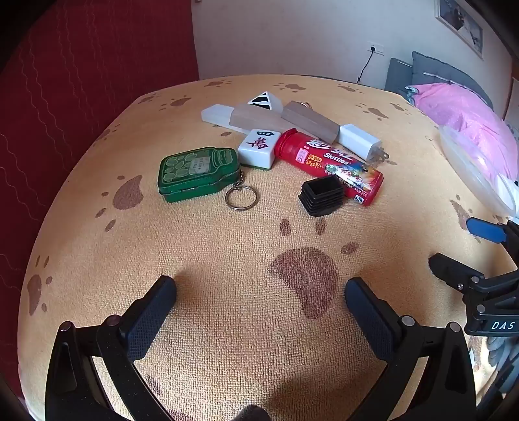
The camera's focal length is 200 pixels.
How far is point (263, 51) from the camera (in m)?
1.06
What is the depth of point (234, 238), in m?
0.13
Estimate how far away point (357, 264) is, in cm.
11.7
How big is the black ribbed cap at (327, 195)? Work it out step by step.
Actual span ≈ 3.1 cm
Edge pixels: (300, 202), (344, 191)
Apparent span = sqrt((344 - 300)^2 + (202 - 191)^2) = 45 px
